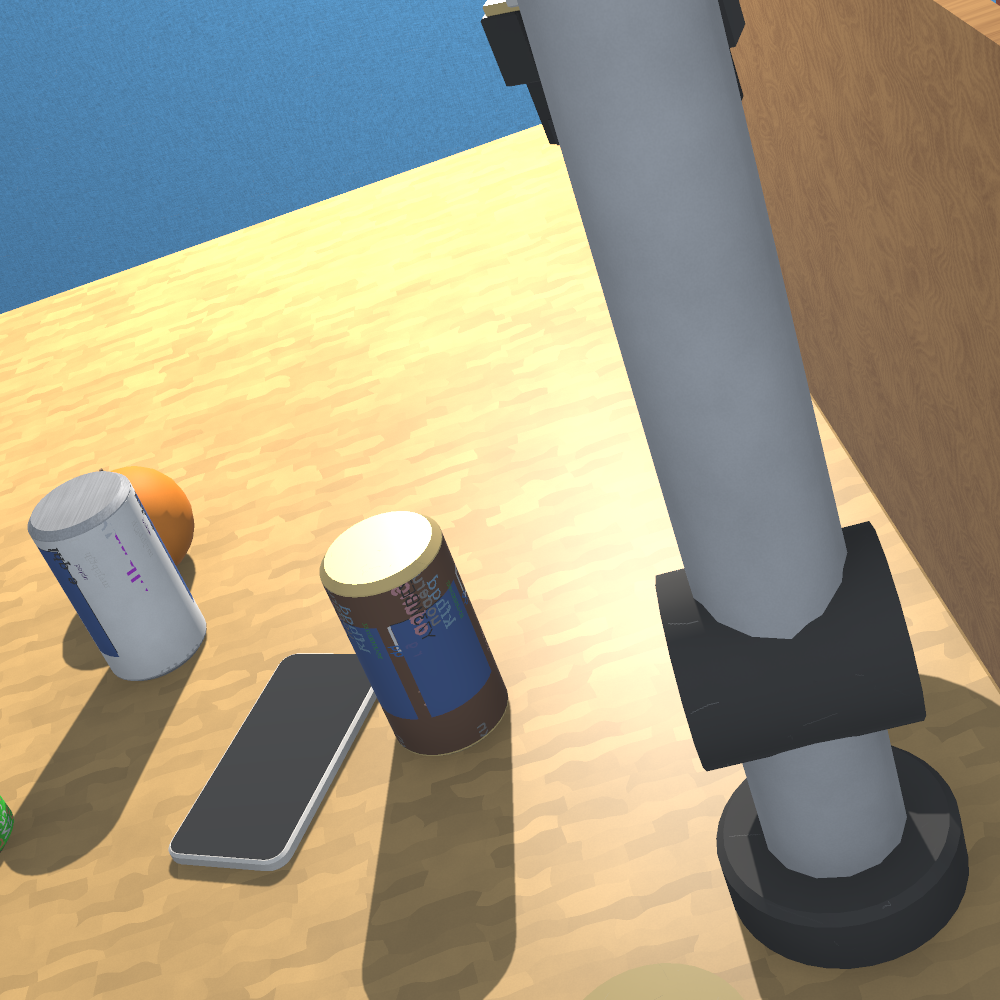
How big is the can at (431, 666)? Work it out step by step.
True size ≈ 13.2 cm
Edge pixels: (365, 520), (468, 747)
Size in pixels = √((468 - 365)² + (747 - 520)²) = 249 px
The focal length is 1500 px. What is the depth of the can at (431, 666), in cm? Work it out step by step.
Depth = focal length × true size / size in pixels = 1500 × 13.2 / 249 = 79.5 cm
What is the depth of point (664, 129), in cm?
46.2
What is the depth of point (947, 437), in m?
1.060
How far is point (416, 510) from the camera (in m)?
1.005
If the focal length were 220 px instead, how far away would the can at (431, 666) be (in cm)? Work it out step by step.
Depth = focal length × true size / size in pixels = 220 × 13.2 / 249 = 11.7 cm
